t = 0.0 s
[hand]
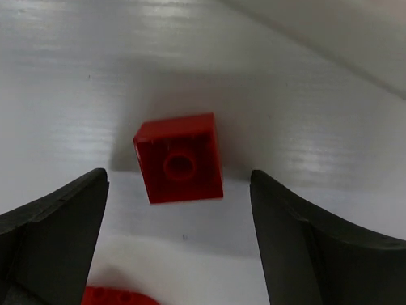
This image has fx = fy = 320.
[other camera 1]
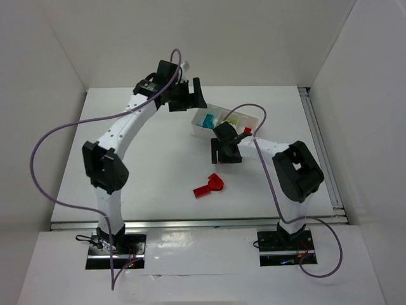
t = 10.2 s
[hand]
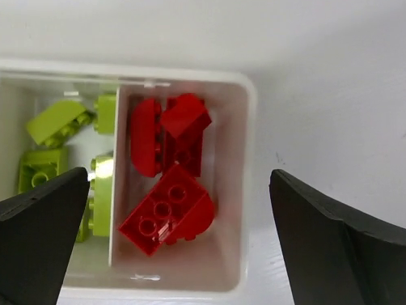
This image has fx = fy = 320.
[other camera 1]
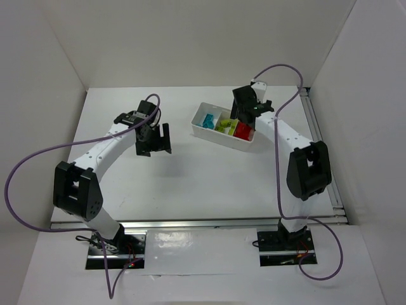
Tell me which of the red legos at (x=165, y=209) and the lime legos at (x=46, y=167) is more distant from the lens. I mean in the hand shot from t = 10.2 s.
The lime legos is deeper.
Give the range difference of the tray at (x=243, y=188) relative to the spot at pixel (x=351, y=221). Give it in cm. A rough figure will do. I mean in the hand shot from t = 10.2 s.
About 11 centimeters.
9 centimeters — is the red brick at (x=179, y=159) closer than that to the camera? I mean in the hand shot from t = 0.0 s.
No.
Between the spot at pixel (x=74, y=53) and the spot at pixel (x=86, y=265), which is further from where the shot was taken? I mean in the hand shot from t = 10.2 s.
The spot at pixel (x=74, y=53) is further.
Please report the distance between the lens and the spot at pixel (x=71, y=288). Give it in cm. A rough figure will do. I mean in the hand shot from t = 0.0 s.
Roughly 11 centimeters.
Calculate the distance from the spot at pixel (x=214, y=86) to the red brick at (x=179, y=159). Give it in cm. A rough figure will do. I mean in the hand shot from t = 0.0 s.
It comes to 3 centimeters.
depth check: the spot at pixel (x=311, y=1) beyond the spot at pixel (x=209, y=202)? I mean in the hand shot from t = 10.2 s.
Yes.
